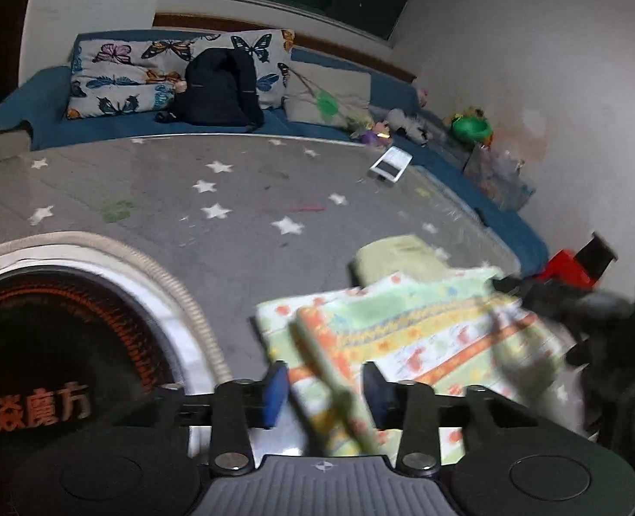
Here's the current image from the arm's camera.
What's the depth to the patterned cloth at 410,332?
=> The depth is 8.7 inches.
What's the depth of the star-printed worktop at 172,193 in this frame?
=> Looks like 11.4 inches.
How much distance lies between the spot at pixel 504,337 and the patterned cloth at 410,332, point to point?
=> They're about 4.4 inches apart.
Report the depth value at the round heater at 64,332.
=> Somewhere near 6.2 inches.
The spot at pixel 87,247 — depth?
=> 8.3 inches from the camera.
